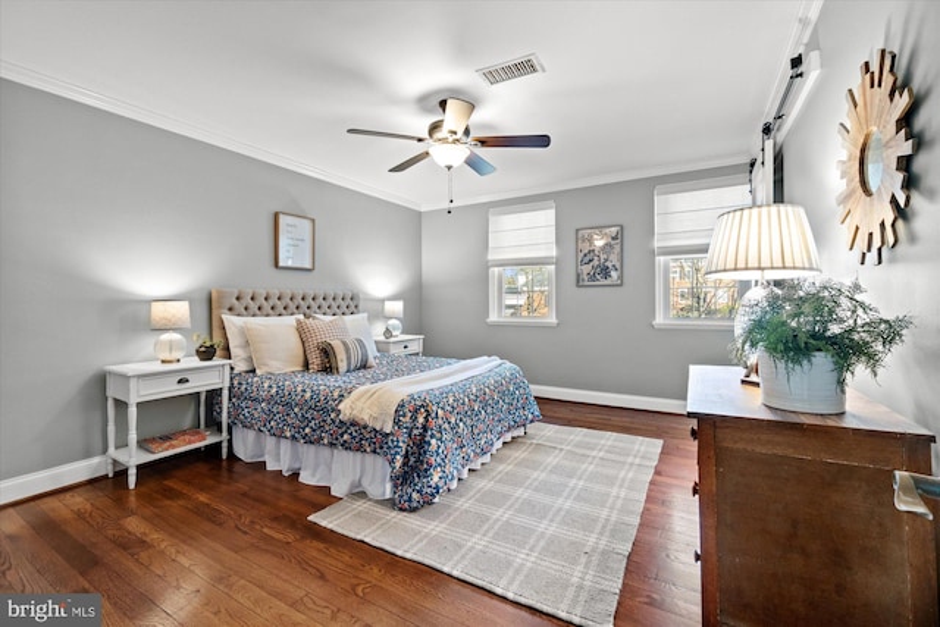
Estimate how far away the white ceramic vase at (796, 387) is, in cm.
116.6
